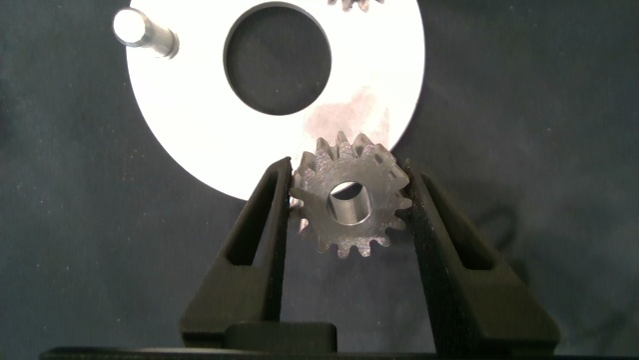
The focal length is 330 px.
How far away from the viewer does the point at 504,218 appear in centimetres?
17.9

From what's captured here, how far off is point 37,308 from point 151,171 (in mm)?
102

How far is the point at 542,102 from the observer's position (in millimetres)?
168

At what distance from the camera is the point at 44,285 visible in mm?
173

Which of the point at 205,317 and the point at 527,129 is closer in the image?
the point at 205,317

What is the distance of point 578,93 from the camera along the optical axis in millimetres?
168

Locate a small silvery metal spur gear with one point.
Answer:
[348,195]

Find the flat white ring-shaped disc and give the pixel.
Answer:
(200,130)

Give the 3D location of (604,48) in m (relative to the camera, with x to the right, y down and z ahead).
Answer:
(0.146, -0.067, 0.165)

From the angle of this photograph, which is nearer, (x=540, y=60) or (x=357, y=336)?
(x=540, y=60)

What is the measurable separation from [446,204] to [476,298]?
0.105 ft

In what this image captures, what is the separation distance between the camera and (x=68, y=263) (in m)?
0.172

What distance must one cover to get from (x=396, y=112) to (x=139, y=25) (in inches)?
4.47

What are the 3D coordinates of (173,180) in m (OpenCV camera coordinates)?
(-0.075, 0.000, 0.165)

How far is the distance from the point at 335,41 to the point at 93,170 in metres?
0.136

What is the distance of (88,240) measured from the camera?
0.170 metres

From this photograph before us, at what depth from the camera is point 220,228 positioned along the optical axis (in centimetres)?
17.2

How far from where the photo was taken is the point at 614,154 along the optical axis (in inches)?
6.90

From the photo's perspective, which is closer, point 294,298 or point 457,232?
point 457,232
